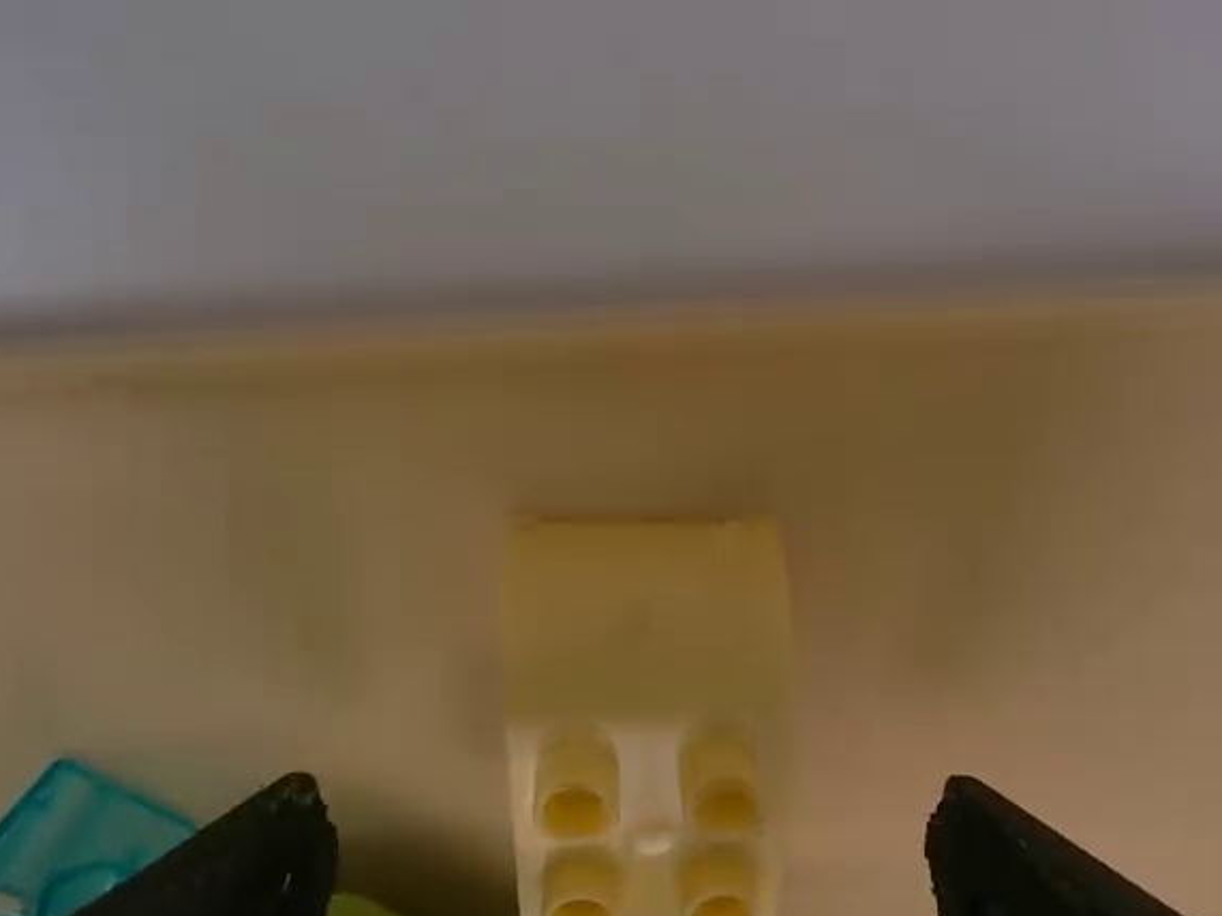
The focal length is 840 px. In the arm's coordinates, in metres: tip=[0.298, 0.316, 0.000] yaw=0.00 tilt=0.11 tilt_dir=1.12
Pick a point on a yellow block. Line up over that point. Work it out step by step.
Yellow block: at (649, 621)
Going straight down, the gripper lands at: (628, 823)
Gap right in the picture ≈ 0.003 m
Gap up in the picture ≈ 0.022 m
Picture right, in the arm's axes = (cos(yaw), sin(yaw)) = (cos(0.00), sin(0.00)) = (1.000, 0.000)
Picture up, in the arm's axes = (-sin(yaw), cos(yaw)) = (0.000, 1.000)
Move = gap right · picture right + gap up · picture up = 0.003 · (1.000, 0.000) + 0.022 · (0.000, 1.000) = (0.003, 0.022) m
Goal = tip + move = (0.298, 0.316) + (0.003, 0.022) = (0.301, 0.338) m
Length of the move = √(0.003² + 0.022²) = 0.022 m
Lined up already (within 0.02 m)? 0.022 ≥ 0.02, so no
